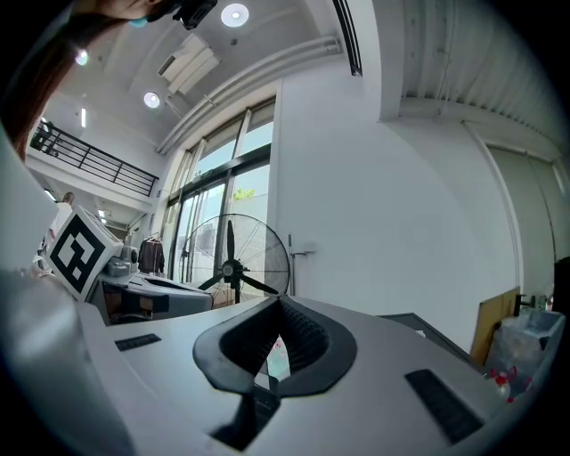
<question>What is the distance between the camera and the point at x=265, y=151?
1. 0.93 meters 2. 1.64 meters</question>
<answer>2</answer>
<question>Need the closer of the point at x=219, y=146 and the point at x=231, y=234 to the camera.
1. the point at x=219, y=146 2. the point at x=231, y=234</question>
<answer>2</answer>
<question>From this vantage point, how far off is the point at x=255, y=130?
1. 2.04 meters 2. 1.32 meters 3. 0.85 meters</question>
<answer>1</answer>
